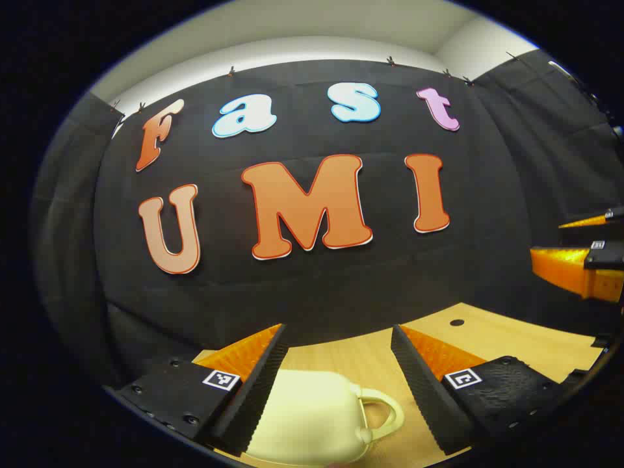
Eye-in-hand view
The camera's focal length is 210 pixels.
From the lens, the surface at <179, 345> is about 667 millimetres away.
The distance between the lens and the surface at <210, 301> is 658 millimetres.
The distance from the camera to the surface at <227, 302> comes out to 659 millimetres.
